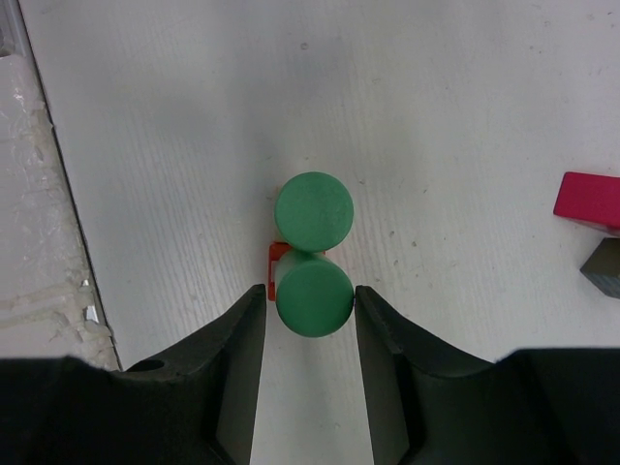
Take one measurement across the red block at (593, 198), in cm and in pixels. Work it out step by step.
Actual size ≈ 3.0 cm
Edges: (586, 223), (600, 175)
Size in the image = √((600 − 586)² + (223 − 175)²) = 50 px
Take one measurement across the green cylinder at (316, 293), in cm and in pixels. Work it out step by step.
Actual size ≈ 2.7 cm
Edges: (276, 293), (353, 293)
Size in the image = 353 − 276 = 77 px
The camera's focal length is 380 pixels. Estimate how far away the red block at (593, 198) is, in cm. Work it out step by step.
Distance from the camera = focal length × actual size ÷ size in the image = 380 × 3.0 ÷ 50 = 22.8 cm
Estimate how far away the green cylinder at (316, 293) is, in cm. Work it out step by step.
Distance from the camera = focal length × actual size ÷ size in the image = 380 × 2.7 ÷ 77 = 13.3 cm
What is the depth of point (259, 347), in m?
0.13
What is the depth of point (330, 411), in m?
0.23
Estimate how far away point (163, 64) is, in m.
0.21
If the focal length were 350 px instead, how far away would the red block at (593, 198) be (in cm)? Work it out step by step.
Distance from the camera = focal length × actual size ÷ size in the image = 350 × 3.0 ÷ 50 = 21.0 cm
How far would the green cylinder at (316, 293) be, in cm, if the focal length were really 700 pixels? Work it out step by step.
Distance from the camera = focal length × actual size ÷ size in the image = 700 × 2.7 ÷ 77 = 24.5 cm
